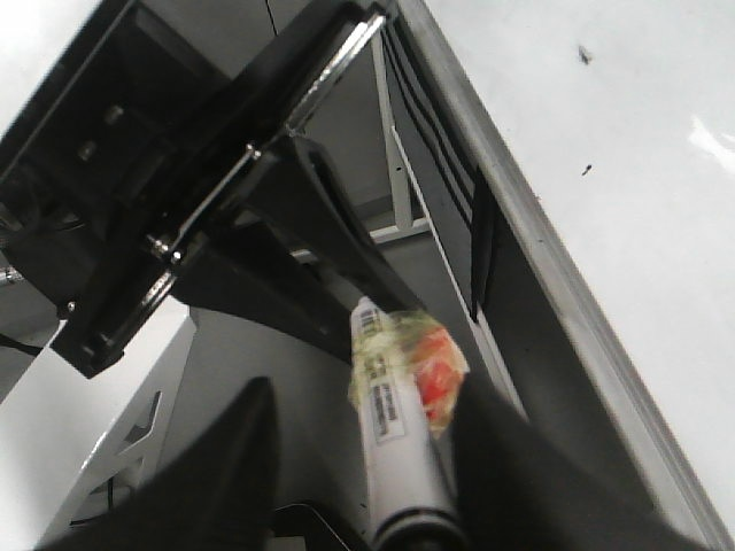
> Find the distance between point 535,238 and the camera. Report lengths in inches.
About 11.5 inches from the camera.
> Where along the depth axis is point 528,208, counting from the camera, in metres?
That's 0.302 metres.
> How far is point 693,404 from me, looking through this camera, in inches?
The depth is 8.6 inches.
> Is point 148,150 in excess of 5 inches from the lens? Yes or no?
Yes
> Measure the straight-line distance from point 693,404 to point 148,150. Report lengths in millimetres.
Roughly 213 millimetres.
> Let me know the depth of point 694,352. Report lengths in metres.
Depth: 0.222 metres.
